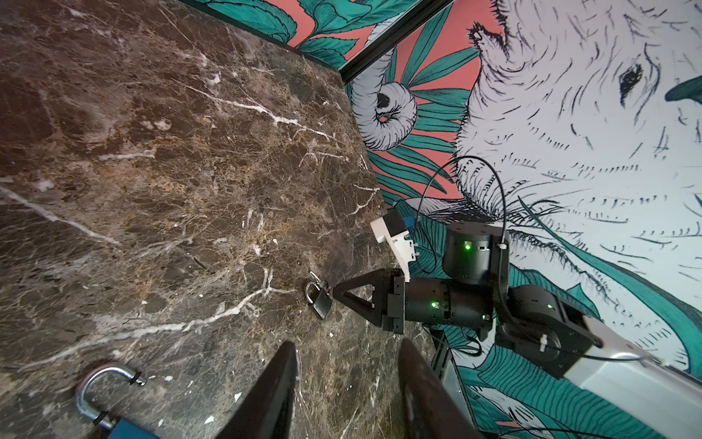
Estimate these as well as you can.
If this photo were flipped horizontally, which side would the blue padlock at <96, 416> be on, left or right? right
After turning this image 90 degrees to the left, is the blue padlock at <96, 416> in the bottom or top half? bottom
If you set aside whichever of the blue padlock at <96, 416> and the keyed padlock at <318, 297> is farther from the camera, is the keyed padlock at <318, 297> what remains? no
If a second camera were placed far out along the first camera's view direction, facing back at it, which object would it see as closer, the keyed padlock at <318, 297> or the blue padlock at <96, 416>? the keyed padlock
